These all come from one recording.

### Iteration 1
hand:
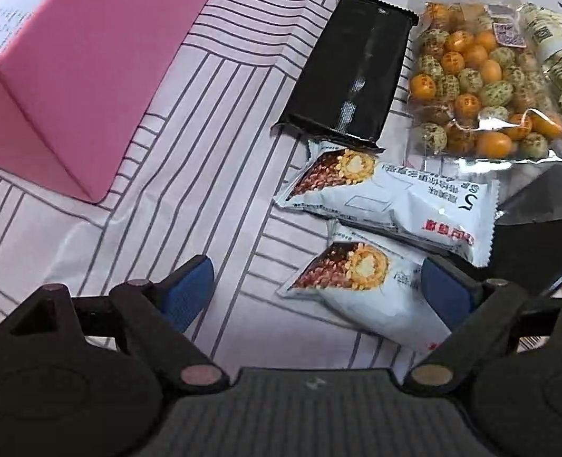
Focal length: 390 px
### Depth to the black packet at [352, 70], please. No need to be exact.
The camera is 207 mm from the black packet at [352, 70].


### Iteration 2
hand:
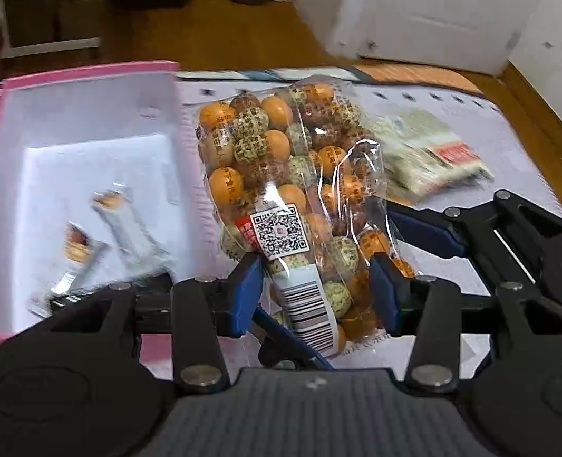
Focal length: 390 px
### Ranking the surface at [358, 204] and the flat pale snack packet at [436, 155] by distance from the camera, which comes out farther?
The flat pale snack packet at [436, 155] is the more distant one.

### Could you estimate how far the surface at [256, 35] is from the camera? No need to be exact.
I'd estimate 1393 mm.


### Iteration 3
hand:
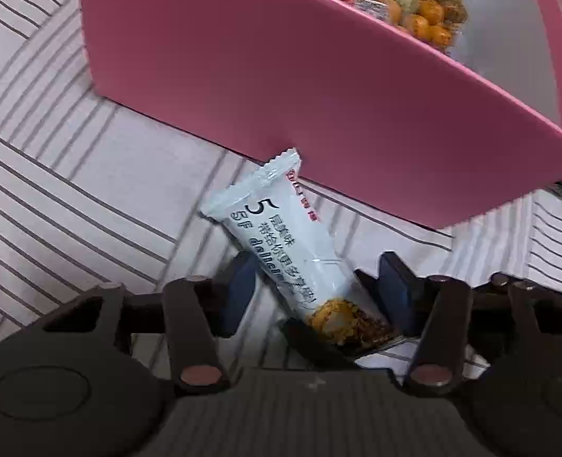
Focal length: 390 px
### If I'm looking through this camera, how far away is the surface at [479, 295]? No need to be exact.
I'd estimate 97 mm.

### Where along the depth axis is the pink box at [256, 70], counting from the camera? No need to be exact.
120 mm from the camera.

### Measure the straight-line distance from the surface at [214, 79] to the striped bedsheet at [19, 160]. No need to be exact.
About 102 mm, straight-line.

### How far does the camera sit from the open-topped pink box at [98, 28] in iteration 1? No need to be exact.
Estimated at 122 mm.

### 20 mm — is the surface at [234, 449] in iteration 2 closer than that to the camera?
no


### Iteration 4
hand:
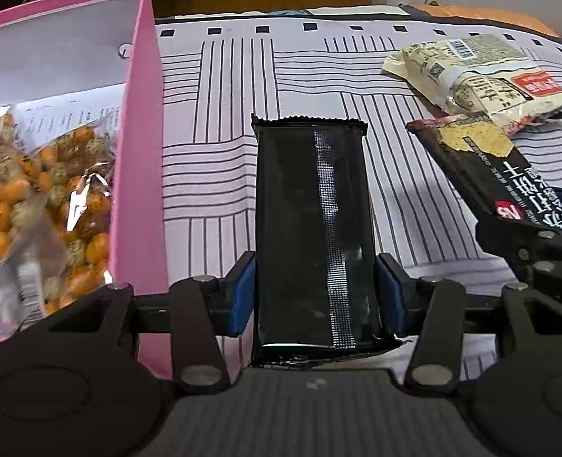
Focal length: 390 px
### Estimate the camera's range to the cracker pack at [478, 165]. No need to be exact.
The camera is 175 mm from the cracker pack at [478, 165].

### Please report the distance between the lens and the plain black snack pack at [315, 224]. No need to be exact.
That's 144 mm.

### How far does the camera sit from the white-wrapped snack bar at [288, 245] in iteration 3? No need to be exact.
Depth: 145 mm.

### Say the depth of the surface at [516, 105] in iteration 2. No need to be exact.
It's 1556 mm away.

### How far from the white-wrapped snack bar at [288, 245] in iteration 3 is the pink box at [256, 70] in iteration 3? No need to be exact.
roughly 63 mm

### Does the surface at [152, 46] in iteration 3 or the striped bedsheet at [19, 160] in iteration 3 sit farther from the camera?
The striped bedsheet at [19, 160] in iteration 3, it's more distant.

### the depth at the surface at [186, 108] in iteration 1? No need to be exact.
Somewhere near 202 mm.

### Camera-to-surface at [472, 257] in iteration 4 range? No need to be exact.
Approximately 258 mm.

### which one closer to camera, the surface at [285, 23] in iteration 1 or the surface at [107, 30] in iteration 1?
That's the surface at [107, 30] in iteration 1.

